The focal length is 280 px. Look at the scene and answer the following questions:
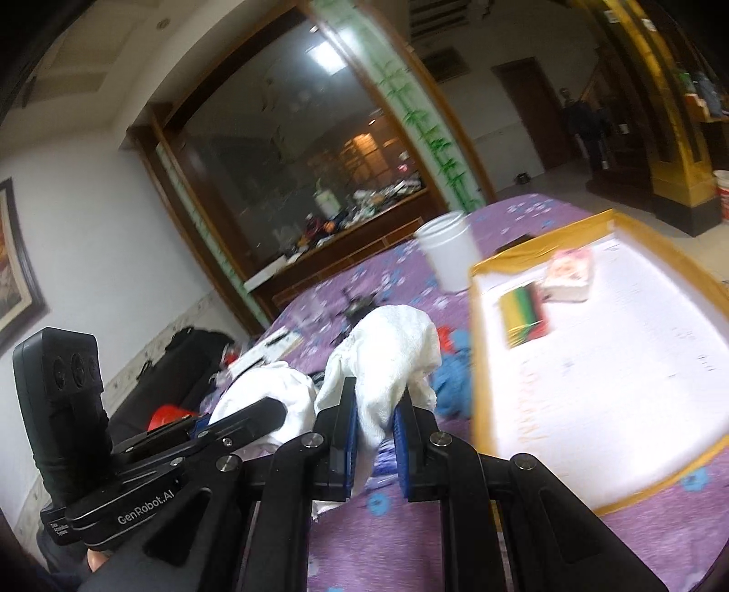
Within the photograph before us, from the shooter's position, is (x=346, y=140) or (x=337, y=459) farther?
(x=346, y=140)

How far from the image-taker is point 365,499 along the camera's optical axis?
198 millimetres

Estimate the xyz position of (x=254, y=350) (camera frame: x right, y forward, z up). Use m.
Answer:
(-0.319, 0.709, -0.099)

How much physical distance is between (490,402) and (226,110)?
1971mm

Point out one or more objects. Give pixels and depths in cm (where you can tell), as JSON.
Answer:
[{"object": "box", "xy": [482, 345]}, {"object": "pink tissue pack", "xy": [569, 278], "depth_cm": 24.0}, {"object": "blue cloth", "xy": [450, 387], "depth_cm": 22.2}]

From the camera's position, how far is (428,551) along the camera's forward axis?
0.132 metres

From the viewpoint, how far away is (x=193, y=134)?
1.318 metres

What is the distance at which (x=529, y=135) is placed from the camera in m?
3.411

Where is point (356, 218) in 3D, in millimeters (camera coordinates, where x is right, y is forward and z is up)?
(-76, 1372, 483)

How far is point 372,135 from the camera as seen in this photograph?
1264 mm

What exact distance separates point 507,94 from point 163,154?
480.7 centimetres

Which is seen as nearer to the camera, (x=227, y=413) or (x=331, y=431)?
(x=331, y=431)

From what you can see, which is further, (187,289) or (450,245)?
(187,289)

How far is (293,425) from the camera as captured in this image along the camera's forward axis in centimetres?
13.3

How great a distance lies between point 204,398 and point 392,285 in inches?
46.00

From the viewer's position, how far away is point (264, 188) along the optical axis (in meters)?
1.516

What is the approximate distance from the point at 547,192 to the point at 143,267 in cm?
423.6

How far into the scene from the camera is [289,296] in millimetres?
1630
